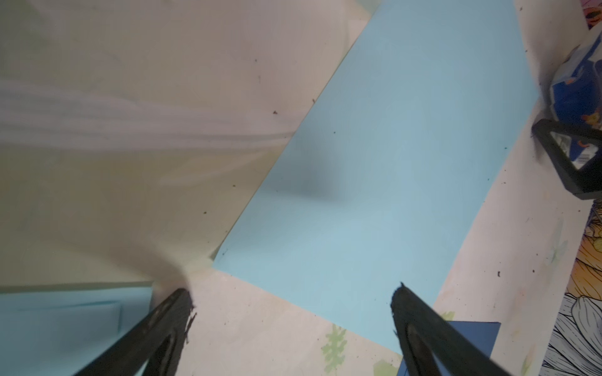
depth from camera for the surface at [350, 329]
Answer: 15.2 centimeters
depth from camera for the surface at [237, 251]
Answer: 10.5 centimeters
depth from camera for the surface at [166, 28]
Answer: 8.0 centimeters
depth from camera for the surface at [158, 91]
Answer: 8.1 centimeters
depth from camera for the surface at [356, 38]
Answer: 11.8 centimeters
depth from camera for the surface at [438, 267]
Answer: 19.4 centimeters
